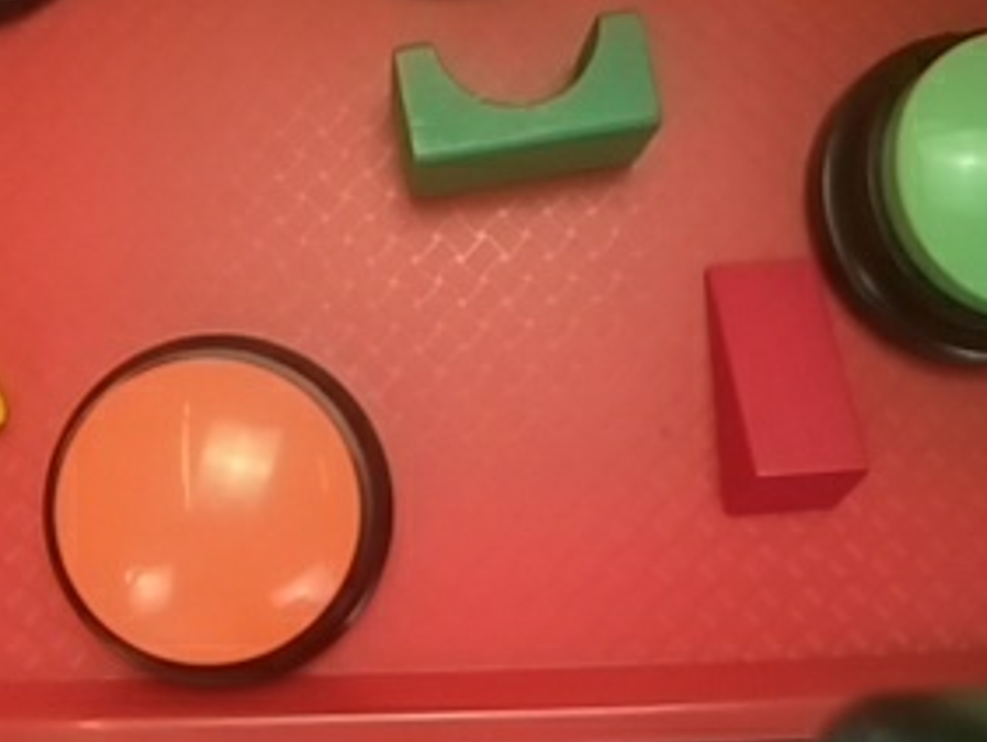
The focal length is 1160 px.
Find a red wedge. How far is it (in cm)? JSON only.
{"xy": [782, 386], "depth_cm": 29.0}
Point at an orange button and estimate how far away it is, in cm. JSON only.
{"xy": [215, 502], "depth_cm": 26.4}
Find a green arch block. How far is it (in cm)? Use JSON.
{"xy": [526, 124], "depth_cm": 28.6}
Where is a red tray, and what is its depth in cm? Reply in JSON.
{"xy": [477, 663], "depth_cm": 29.6}
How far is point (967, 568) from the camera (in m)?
0.301
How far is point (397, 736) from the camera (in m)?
0.283
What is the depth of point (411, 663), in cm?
29.5
